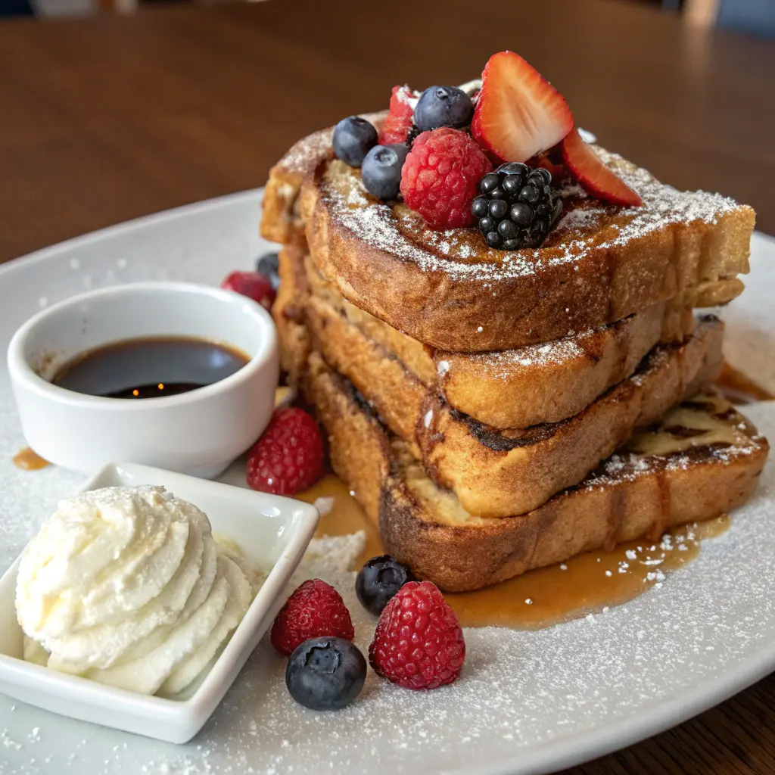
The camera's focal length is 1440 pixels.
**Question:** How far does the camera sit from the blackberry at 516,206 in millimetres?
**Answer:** 331 millimetres

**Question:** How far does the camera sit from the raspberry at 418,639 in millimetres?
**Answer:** 309 millimetres

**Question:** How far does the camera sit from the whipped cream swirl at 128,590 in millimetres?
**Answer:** 297 millimetres

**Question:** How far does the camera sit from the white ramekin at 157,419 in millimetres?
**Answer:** 358 millimetres

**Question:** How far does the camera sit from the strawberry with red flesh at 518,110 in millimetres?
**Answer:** 345 millimetres

